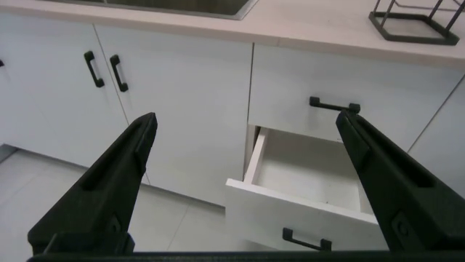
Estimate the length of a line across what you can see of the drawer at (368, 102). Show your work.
Physical size ~ 37.2 cm
Edges: (251, 87), (437, 111)
Size in pixels = sqrt((437 - 251)**2 + (111 - 87)**2) = 188 px
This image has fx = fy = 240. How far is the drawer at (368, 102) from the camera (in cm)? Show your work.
Depth = focal length * physical size / size in pixels = 240 * 37.2 / 188 = 47.5 cm
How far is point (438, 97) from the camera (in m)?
0.45
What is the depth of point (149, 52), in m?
0.56
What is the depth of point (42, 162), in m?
1.13
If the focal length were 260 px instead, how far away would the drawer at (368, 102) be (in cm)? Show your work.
Depth = focal length * physical size / size in pixels = 260 * 37.2 / 188 = 51.4 cm
